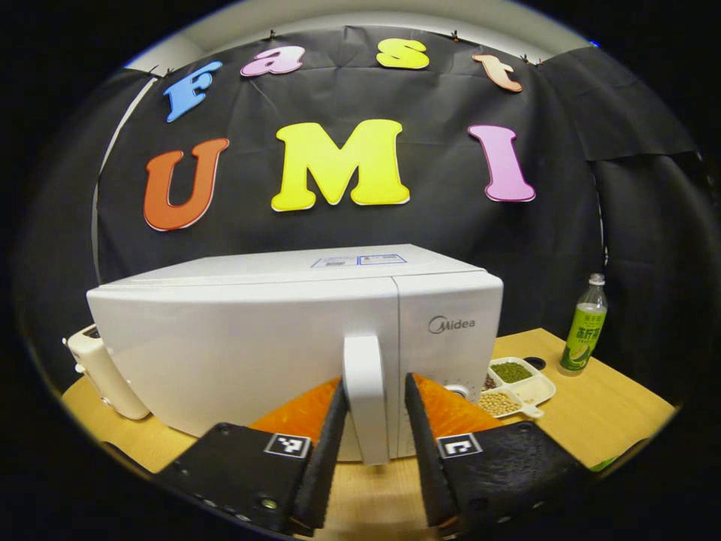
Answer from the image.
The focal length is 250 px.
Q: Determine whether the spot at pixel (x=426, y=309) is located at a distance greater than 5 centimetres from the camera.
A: yep
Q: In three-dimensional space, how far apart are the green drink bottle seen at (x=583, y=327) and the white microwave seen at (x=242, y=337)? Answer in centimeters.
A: about 43.5 centimetres
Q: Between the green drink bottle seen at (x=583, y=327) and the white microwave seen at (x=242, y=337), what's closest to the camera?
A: the white microwave
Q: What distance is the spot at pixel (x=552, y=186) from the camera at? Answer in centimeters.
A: about 49.1 centimetres
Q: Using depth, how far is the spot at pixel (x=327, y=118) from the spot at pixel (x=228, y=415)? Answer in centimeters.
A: about 71.8 centimetres
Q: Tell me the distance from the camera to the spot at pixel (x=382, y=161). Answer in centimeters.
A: about 55.6 centimetres
